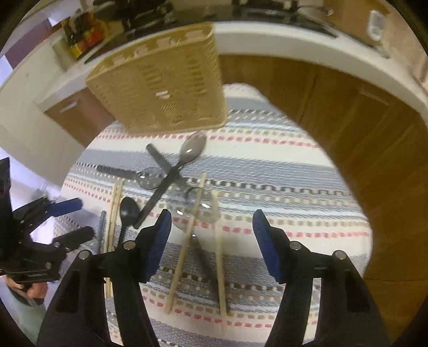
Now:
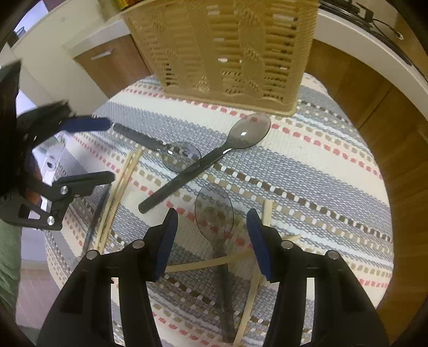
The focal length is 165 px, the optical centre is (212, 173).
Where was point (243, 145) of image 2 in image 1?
[190, 159]
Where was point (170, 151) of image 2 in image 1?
[143, 176]
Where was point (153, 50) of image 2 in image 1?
[112, 105]
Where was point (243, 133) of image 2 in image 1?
[187, 151]
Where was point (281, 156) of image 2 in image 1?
[221, 157]
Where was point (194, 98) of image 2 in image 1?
[151, 132]
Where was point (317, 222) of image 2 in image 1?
[260, 197]
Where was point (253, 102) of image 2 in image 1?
[192, 125]
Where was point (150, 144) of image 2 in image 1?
[128, 174]
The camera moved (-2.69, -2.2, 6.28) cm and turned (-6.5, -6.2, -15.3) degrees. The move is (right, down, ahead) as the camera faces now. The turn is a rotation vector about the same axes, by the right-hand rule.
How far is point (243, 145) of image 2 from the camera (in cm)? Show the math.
Same point in image 1: (190, 159)
Lens distortion: small
With the camera's turn undone = (190, 159) rotated by (6.5, 6.2, 15.3) degrees = (215, 137)
Parallax in x = 215 - 243 = -28 px
Pixels from centre = 215 - 212 = 3 px
Depth = (focal length * move right - pixels from centre * move ahead) / parallax = (165 * (-2.69) - 3 * 6.28) / (-28) = (-443.85 - 18.84) / (-28) = -462.69 / (-28) = 16.5 cm
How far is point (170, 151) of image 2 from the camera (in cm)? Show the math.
Same point in image 1: (143, 176)
Lens distortion: too large to triangulate
Estimated depth: about 18.3 cm
